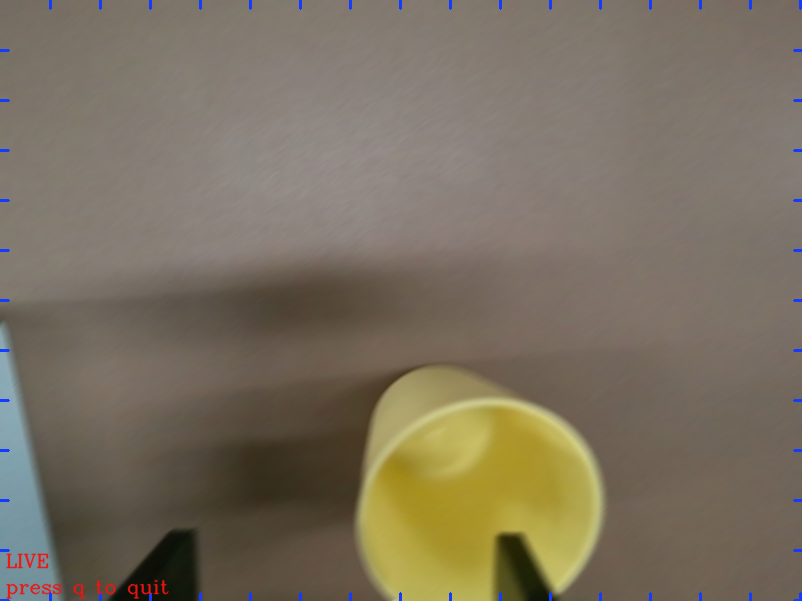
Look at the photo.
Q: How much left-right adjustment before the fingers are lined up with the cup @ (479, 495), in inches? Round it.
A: 2 inches to the right.
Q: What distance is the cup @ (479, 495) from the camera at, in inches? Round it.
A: 9 inches.
